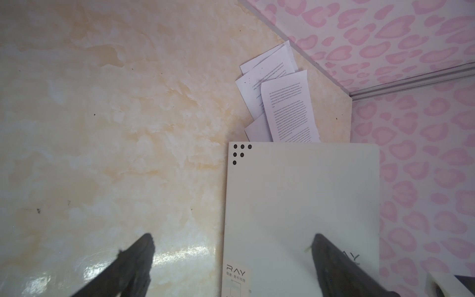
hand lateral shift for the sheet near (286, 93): right 15.7 cm
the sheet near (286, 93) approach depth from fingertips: 40.8 cm
